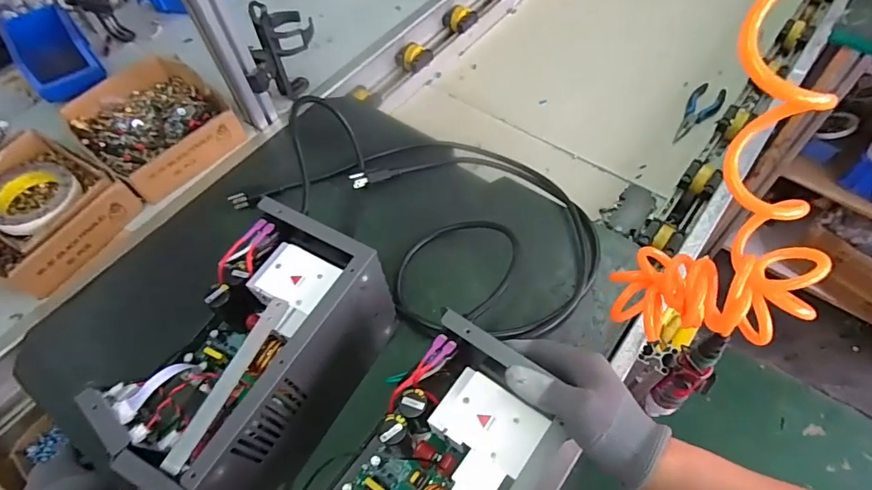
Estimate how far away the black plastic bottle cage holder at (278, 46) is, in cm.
70.1
